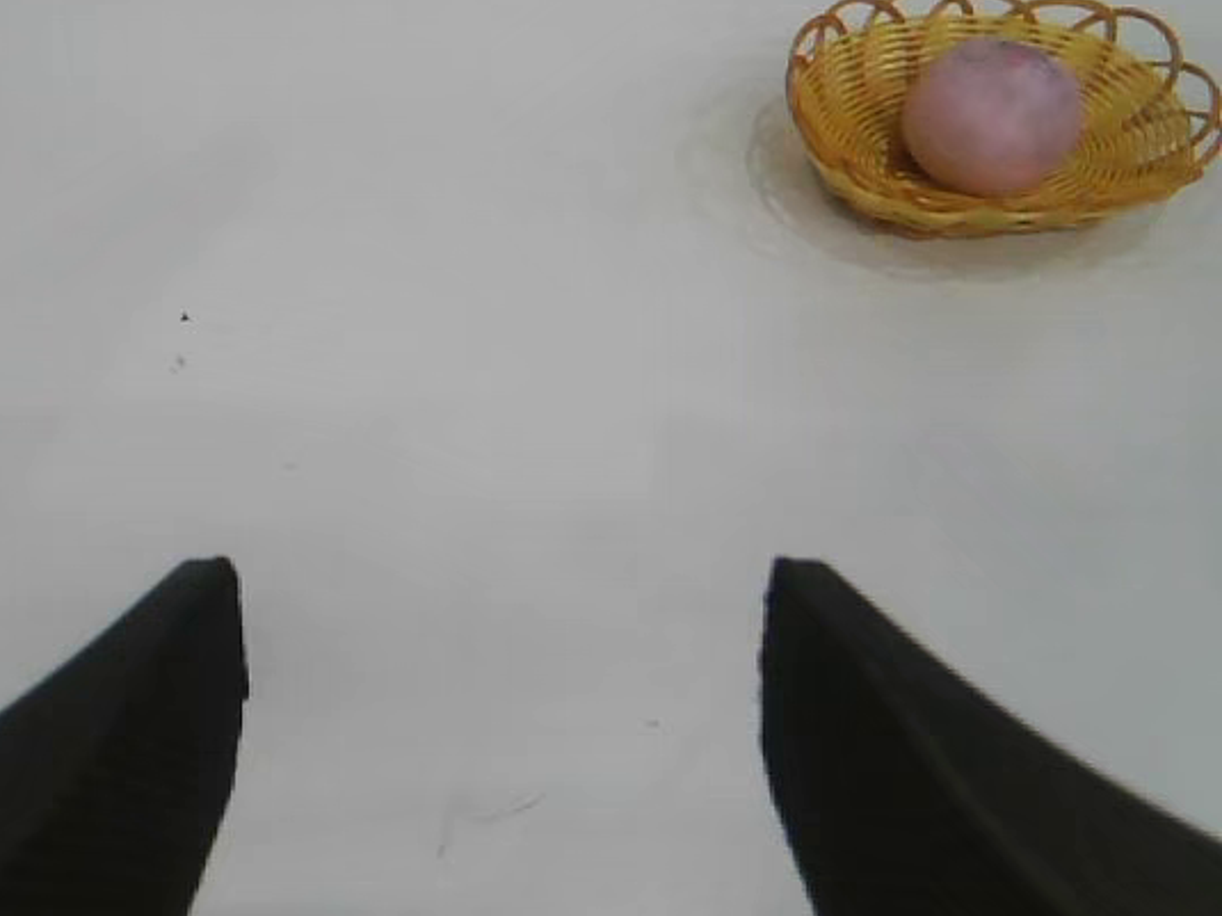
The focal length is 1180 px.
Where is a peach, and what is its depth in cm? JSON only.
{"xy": [992, 115], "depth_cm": 38.9}
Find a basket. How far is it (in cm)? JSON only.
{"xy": [850, 110], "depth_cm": 43.3}
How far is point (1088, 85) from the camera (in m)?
0.447
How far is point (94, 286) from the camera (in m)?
0.370
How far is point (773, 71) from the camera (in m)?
0.457
